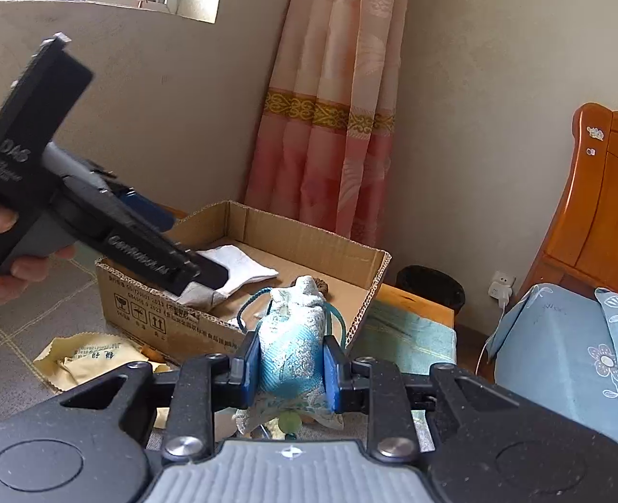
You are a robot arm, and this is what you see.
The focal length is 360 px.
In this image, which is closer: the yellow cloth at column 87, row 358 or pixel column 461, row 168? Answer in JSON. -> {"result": "yellow cloth at column 87, row 358"}
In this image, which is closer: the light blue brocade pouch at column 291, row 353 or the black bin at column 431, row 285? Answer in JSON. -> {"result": "light blue brocade pouch"}
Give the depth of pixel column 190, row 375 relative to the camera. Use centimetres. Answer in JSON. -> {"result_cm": 8.5}
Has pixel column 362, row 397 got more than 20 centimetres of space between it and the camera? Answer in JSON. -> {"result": false}
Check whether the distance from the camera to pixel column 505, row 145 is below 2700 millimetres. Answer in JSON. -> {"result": true}
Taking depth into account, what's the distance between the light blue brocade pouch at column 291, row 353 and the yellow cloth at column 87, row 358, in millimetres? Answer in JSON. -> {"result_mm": 282}
